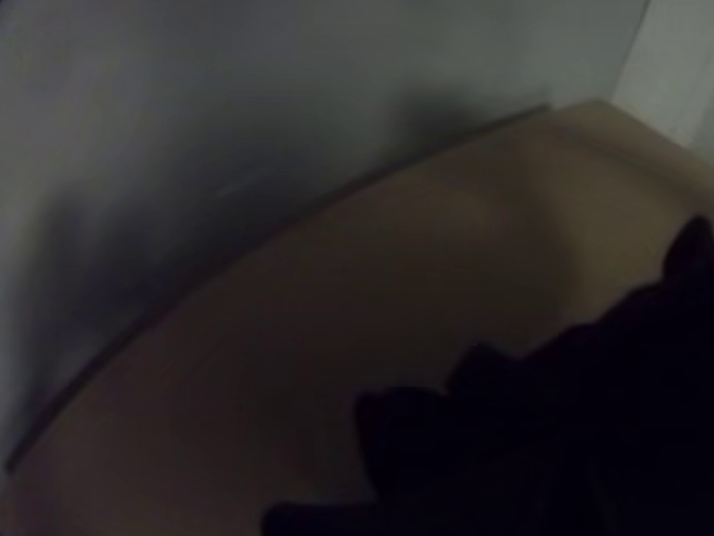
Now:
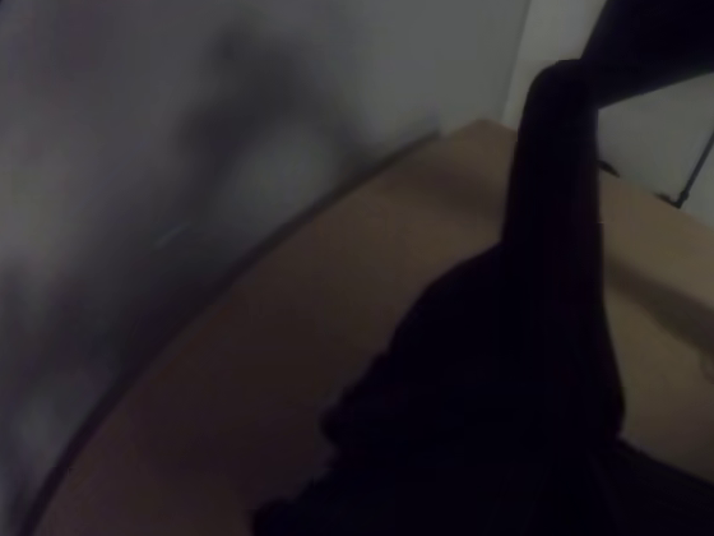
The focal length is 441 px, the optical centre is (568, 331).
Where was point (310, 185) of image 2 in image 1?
[415, 132]
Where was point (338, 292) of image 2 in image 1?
[443, 241]
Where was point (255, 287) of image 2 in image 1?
[348, 222]
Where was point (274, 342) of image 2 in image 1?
[364, 282]
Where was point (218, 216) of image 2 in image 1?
[314, 143]
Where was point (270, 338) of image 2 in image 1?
[360, 277]
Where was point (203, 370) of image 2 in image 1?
[275, 299]
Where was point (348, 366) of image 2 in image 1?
[448, 320]
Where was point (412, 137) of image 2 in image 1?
[522, 105]
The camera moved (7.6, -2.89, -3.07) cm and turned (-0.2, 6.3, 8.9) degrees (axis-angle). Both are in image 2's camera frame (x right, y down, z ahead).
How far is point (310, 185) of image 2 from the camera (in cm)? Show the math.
Same point in image 1: (415, 132)
Lens distortion: too large to triangulate
Estimated depth ≈ 62.9 cm
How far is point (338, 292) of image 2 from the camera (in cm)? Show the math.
Same point in image 1: (443, 241)
Lens distortion: too large to triangulate
Estimated depth ≈ 49.2 cm
